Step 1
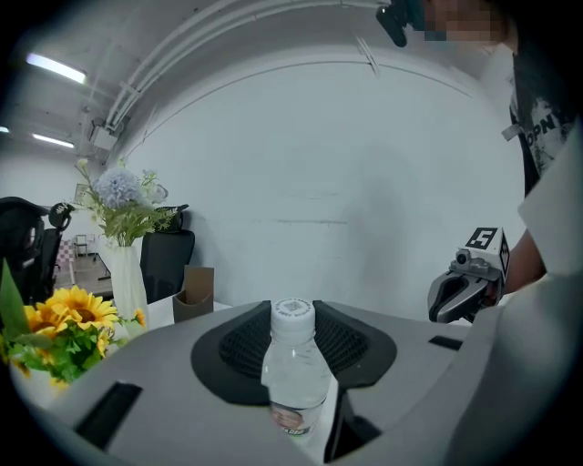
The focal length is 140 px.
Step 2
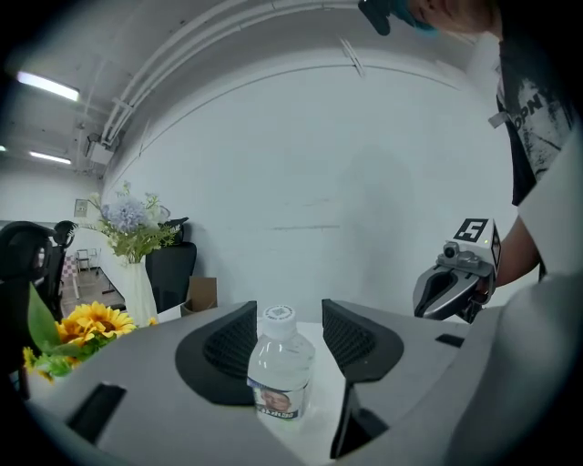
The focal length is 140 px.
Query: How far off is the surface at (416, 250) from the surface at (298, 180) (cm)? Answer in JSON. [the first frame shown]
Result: {"value_cm": 58.8}
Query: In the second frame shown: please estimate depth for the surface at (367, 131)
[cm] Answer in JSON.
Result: {"value_cm": 52.1}
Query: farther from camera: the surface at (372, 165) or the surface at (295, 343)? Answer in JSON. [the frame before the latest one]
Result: {"value": "surface at (372, 165)"}
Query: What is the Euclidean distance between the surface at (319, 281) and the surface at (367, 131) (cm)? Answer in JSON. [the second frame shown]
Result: {"value_cm": 74.5}
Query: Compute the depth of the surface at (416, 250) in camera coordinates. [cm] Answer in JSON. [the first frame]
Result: {"value_cm": 46.0}
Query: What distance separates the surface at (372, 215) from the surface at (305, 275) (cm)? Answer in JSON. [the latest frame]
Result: {"value_cm": 38.4}
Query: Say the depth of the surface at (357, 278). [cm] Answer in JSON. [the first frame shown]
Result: {"value_cm": 51.2}
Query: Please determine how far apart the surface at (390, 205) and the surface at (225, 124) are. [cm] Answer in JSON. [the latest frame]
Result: {"value_cm": 107.3}
